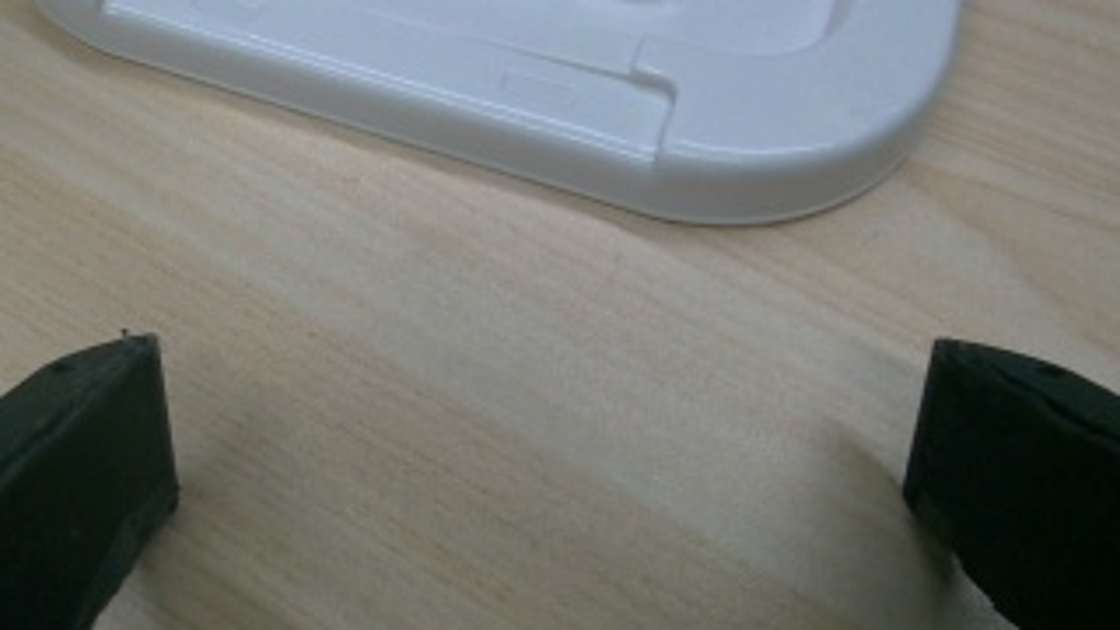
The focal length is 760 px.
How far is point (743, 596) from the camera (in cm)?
9.1
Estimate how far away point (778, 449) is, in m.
0.099
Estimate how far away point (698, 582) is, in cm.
9.2
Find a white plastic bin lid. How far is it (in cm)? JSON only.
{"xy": [670, 50], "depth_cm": 11.4}
